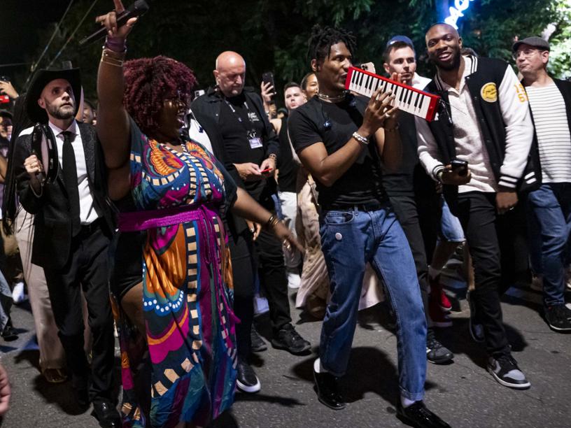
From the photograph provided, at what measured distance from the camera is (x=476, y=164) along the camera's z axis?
160 inches

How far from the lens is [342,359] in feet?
11.9

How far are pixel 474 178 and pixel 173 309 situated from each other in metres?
2.30

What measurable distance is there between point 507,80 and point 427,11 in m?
9.92

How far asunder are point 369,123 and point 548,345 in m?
2.43

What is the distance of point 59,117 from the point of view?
12.4 feet

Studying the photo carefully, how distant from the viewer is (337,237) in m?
3.48

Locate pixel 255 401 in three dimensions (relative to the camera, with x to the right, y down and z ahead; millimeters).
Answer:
(-195, 1215, 3845)

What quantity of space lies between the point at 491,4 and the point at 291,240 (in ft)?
39.2

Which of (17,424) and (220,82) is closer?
(17,424)

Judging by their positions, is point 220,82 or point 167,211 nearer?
point 167,211

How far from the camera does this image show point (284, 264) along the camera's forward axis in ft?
16.3

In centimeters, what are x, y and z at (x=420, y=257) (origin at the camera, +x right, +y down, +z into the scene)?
(102, 33, 445)

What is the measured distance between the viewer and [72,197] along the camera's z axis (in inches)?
147

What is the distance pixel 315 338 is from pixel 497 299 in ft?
5.34

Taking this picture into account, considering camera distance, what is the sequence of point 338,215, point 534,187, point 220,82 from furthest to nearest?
1. point 220,82
2. point 534,187
3. point 338,215

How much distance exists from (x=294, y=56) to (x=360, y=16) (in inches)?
91.1

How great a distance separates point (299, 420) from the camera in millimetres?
3551

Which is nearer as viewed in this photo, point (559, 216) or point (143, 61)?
point (143, 61)

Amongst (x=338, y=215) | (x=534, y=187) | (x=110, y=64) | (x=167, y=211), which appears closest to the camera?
(x=110, y=64)

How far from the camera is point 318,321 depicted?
17.8ft

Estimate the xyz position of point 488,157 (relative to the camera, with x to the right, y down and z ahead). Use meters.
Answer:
(1.38, -0.39, 4.03)

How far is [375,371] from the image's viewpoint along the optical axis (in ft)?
13.8
